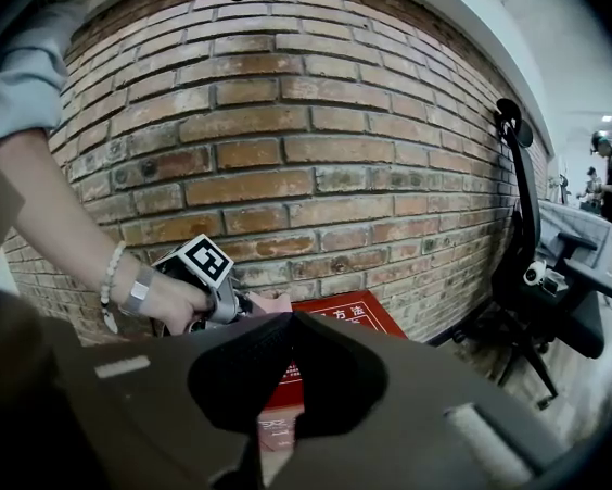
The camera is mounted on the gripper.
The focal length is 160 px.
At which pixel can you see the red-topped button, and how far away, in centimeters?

no red-topped button in view

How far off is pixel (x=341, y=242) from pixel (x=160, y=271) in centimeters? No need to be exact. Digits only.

32

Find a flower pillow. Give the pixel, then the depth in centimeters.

not in view

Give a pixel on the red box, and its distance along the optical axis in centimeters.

(x=358, y=310), 32 cm

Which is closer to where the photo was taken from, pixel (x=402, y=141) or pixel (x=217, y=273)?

pixel (x=217, y=273)

